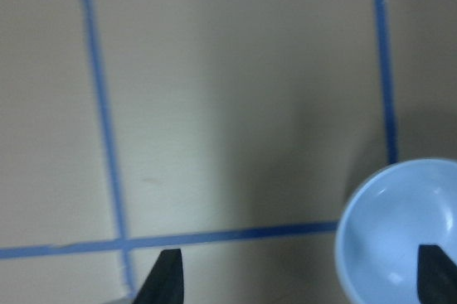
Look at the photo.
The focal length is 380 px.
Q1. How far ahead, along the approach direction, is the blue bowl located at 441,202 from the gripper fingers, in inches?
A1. about 6.1 inches

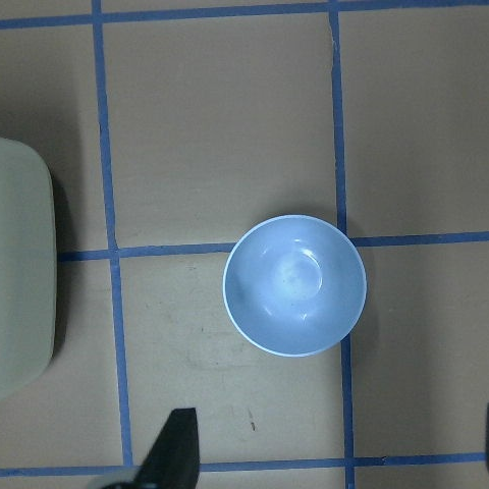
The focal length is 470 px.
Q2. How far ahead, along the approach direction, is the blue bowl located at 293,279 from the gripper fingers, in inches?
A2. about 13.4 inches

